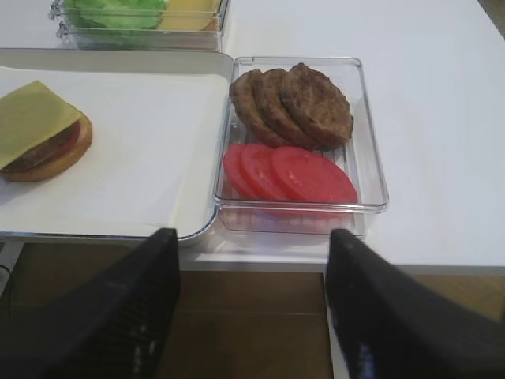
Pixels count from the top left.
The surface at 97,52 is 2.1 cm above the tabletop.
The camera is 28.6 cm above the tabletop.
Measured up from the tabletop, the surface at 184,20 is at 4.1 cm.
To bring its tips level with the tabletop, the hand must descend 17.6 cm.
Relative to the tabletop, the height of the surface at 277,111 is 5.3 cm.
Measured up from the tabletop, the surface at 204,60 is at 1.6 cm.
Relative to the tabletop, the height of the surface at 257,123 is 4.8 cm.
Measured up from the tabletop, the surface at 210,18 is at 5.2 cm.
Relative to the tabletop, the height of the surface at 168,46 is 2.5 cm.
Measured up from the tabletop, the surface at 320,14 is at 0.0 cm.
